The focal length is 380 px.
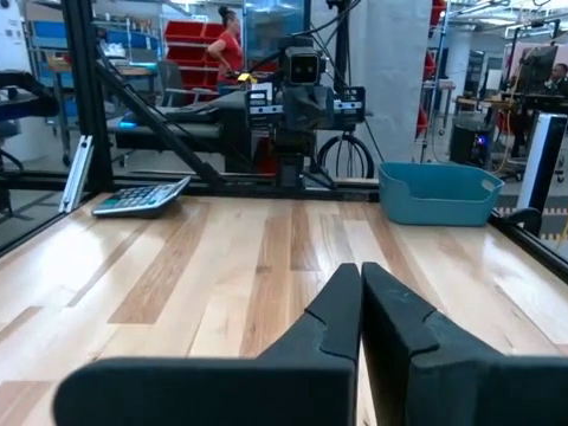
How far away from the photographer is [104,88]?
719 mm

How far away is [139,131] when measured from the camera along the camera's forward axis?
107.4 cm

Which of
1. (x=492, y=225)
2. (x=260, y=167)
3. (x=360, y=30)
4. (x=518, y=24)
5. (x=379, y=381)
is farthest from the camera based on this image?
(x=518, y=24)

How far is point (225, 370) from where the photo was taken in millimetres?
36

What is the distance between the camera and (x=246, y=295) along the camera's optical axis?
435 millimetres

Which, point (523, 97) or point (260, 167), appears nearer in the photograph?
point (260, 167)

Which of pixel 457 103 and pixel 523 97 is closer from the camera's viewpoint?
pixel 523 97

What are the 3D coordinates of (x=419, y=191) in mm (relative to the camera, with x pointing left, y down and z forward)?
(-270, -43, 739)

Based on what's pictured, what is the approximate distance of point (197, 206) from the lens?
709 mm

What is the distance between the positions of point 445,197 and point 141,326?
1.973ft

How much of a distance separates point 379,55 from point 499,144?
3.269 metres

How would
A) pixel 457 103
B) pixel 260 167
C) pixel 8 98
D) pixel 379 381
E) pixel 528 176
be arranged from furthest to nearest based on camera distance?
pixel 457 103 → pixel 528 176 → pixel 260 167 → pixel 8 98 → pixel 379 381

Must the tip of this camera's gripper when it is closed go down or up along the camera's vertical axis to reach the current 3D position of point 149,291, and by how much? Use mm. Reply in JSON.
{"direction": "down", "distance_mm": 69}

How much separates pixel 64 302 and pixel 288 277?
24.1 centimetres

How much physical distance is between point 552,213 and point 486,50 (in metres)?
2.604

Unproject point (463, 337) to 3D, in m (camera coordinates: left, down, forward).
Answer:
(-0.030, 0.021, 0.061)

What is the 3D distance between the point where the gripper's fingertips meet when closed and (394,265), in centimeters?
42.3

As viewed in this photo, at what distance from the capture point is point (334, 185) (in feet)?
2.525

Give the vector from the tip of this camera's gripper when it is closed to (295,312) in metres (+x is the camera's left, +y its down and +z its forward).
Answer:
(0.008, 0.086, 0.296)

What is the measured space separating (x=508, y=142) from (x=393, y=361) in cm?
513.2

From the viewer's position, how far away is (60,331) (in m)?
0.372

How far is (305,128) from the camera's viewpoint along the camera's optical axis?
0.558 m

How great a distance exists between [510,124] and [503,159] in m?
0.415

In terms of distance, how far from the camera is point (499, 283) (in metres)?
0.460

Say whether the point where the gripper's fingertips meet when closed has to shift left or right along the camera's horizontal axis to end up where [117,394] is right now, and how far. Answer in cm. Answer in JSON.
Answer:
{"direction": "left", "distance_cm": 3.6}

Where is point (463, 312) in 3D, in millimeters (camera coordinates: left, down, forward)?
(-198, 110, 403)

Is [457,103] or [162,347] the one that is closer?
[162,347]
